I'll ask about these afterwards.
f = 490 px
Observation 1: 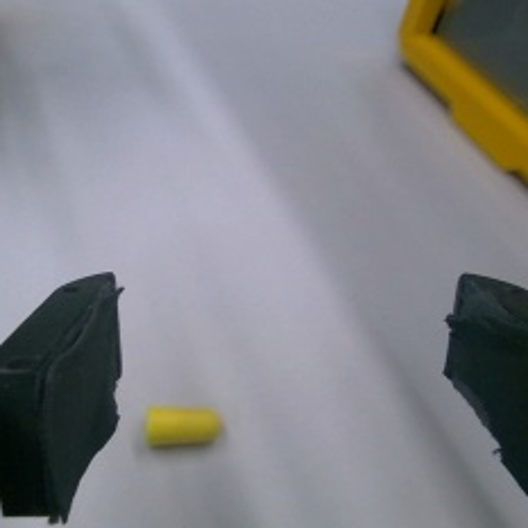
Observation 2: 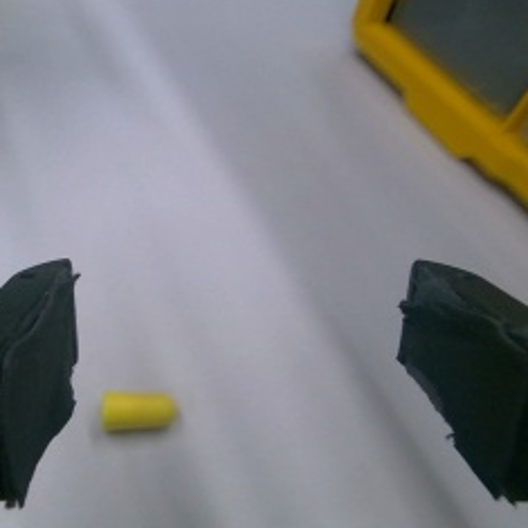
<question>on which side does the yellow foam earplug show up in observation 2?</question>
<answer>Left.</answer>
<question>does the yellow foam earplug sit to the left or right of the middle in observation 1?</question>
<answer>Left.</answer>
